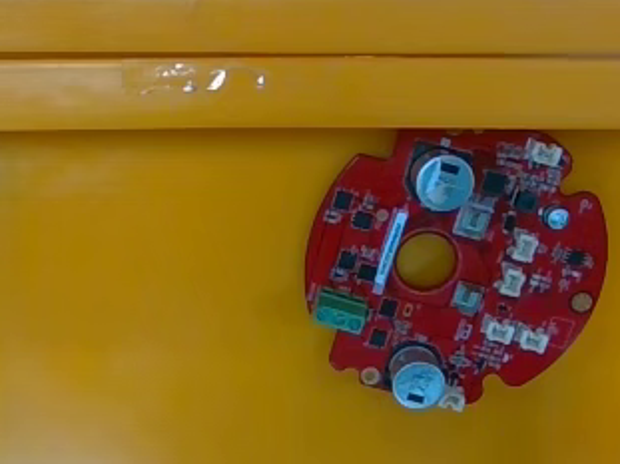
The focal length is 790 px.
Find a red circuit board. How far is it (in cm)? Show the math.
Location: (515, 293)
Opposite edges: (305, 267), (604, 272)
Span in pixels = sqrt((604 - 305)**2 + (272 - 267)**2) = 299 px
Actual span ~ 9.2 cm
Distance = focal length * actual span / span in pixels = 790 * 9.2 / 299 = 24.3 cm
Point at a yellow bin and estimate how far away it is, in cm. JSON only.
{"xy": [42, 112], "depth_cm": 17.4}
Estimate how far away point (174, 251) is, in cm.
25.2
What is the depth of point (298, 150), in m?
0.240
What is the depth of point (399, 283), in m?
0.248
